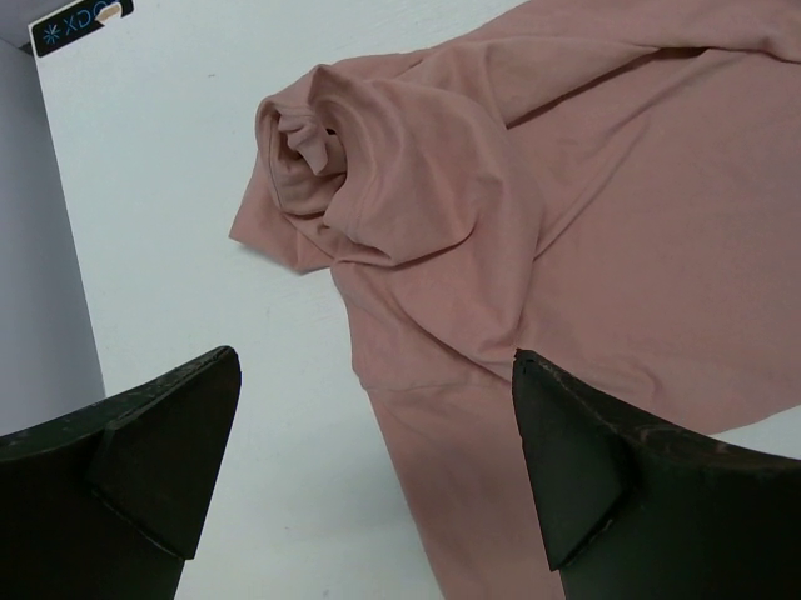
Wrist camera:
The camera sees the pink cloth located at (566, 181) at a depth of 35 cm.
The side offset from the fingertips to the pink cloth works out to 13 cm to the right.
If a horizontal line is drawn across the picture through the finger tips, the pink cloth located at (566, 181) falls above it.
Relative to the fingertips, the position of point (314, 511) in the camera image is lower.
